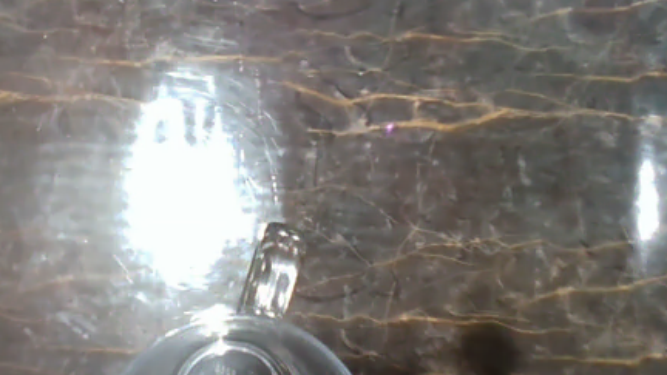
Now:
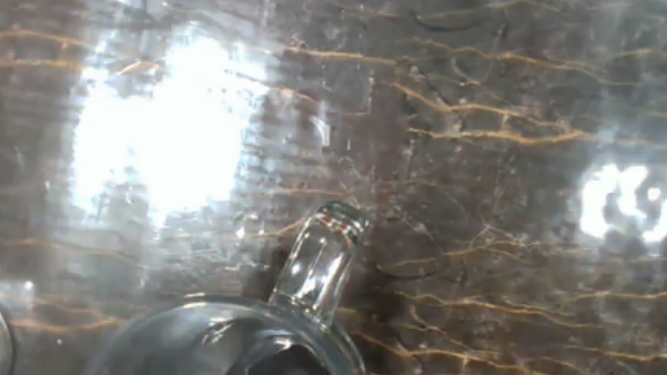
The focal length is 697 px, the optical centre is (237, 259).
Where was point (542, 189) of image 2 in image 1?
[472, 178]
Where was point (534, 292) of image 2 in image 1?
[483, 298]
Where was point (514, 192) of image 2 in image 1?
[440, 185]
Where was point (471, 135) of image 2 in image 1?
[380, 128]
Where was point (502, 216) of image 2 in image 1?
[430, 215]
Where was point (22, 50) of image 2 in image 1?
out of view
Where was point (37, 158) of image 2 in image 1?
out of view
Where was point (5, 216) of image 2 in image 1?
out of view
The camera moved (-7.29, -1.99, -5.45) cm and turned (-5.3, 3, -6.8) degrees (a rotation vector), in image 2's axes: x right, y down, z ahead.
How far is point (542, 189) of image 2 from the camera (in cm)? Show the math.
Match in image 1: (472, 178)
Lens distortion: small
Without the rotation = (472, 178) rotated by (5.3, -3, 6.8) degrees = (447, 140)
Disparity in x = 447 − 542 = -95 px
Pixels from centre = 447 − 237 = 210 px
Depth = (focal length × move right − pixels from centre × move ahead) ÷ disparity = (697 × (-7.29) − 210 × (-5.45)) ÷ (-95) = (-5081.13 − (-1144.5)) ÷ (-95) = -3936.63 ÷ (-95) = 41.4 cm
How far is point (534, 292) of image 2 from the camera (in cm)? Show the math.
Match in image 1: (483, 298)
Lens distortion: small
Without the rotation = (483, 298) rotated by (5.3, -3, 6.8) degrees = (440, 260)
Disparity in x = 440 − 534 = -94 px
Pixels from centre = 440 − 237 = 203 px
Depth = (focal length × move right − pixels from centre × move ahead) ÷ disparity = (697 × (-7.29) − 203 × (-5.45)) ÷ (-94) = (-5081.13 − (-1106.35)) ÷ (-94) = -3974.78 ÷ (-94) = 42.3 cm
